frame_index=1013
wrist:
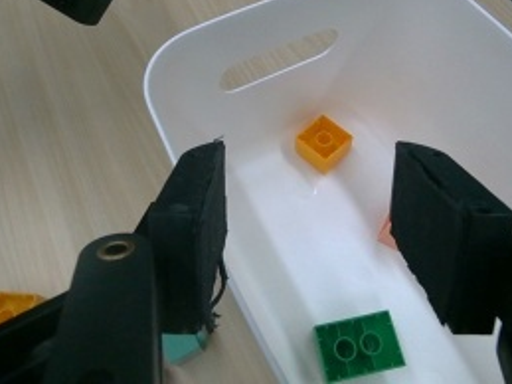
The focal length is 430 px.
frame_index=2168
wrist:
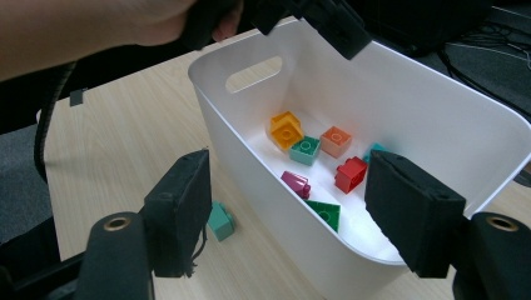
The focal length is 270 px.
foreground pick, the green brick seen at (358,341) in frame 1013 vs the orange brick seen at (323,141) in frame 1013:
the green brick
